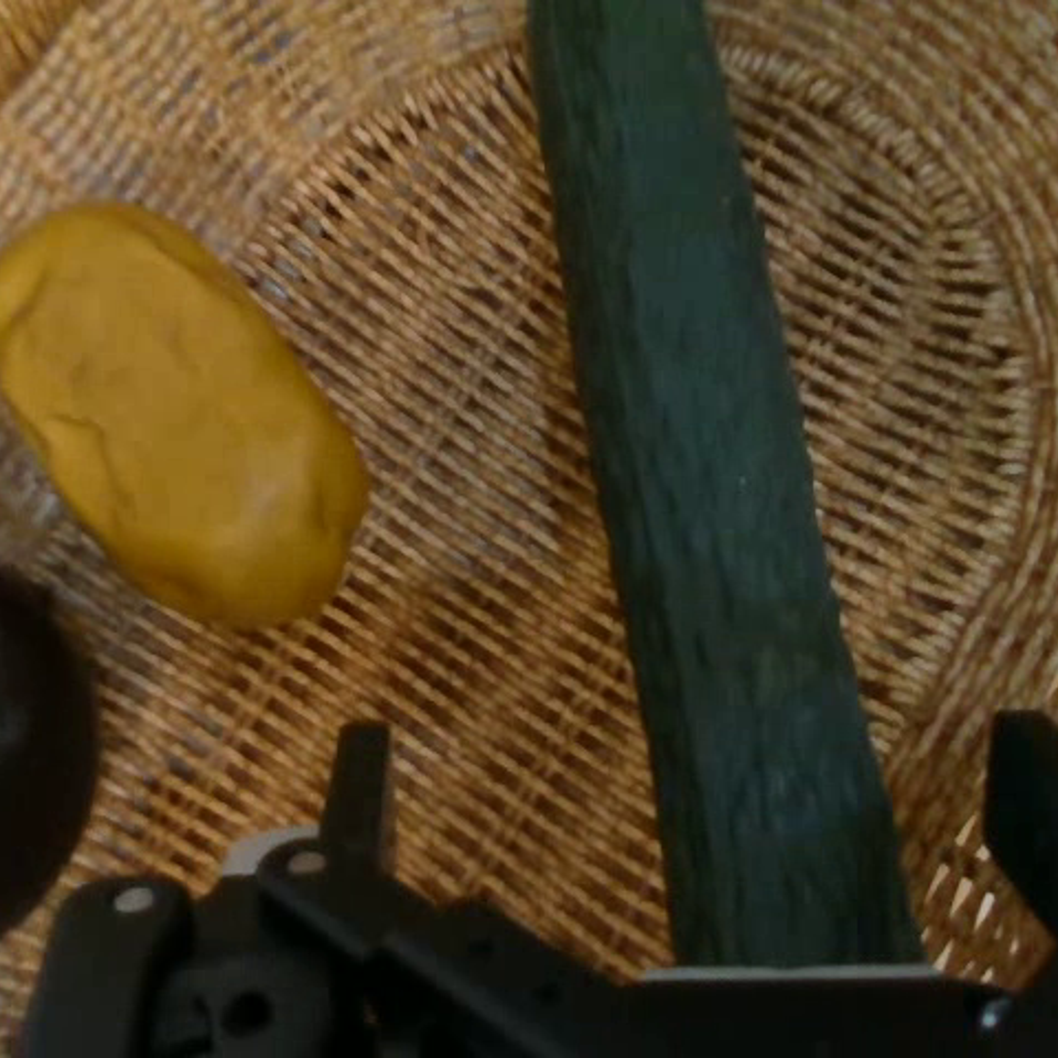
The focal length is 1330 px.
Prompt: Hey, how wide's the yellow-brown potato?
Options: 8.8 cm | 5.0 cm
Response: 5.0 cm

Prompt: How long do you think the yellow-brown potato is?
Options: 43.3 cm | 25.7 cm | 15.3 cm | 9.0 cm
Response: 9.0 cm

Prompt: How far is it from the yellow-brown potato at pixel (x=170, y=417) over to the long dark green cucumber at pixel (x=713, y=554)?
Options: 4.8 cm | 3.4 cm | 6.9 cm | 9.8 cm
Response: 9.8 cm

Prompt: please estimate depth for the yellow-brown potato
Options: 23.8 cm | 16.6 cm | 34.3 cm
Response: 23.8 cm

